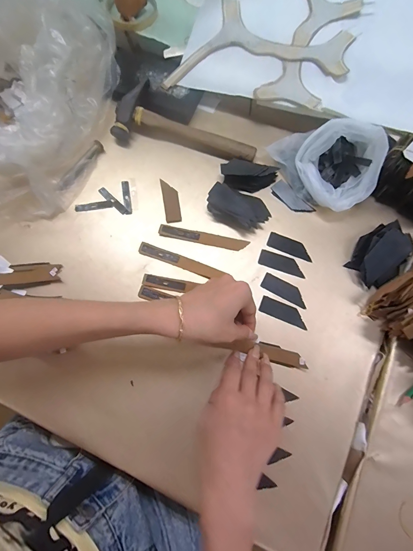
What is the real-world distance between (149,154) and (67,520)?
478mm

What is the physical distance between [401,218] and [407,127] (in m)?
0.123

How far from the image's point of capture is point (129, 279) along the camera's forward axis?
399mm

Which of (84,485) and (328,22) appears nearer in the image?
(84,485)

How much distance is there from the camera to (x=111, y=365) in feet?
1.221

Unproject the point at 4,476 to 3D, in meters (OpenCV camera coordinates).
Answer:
(-0.244, 0.243, 0.357)

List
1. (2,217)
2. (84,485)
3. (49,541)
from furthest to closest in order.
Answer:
(2,217)
(84,485)
(49,541)

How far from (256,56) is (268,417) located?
0.501 metres

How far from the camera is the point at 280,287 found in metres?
0.401

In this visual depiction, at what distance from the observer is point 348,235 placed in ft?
1.379

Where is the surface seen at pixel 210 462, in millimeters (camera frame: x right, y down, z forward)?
(4, 183, 289)

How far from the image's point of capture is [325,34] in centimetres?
44.9

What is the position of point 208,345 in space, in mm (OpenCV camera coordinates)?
(2, 89, 375)

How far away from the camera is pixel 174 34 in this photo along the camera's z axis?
47.1 cm

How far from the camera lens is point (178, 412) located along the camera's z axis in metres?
0.357

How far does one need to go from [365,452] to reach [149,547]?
0.292 metres

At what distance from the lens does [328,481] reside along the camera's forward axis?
0.340 metres

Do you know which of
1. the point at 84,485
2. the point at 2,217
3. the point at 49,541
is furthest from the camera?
the point at 2,217

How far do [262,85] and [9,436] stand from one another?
2.032ft

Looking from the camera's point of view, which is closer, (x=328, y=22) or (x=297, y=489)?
(x=297, y=489)

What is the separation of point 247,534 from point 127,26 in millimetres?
685

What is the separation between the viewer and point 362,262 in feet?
1.292
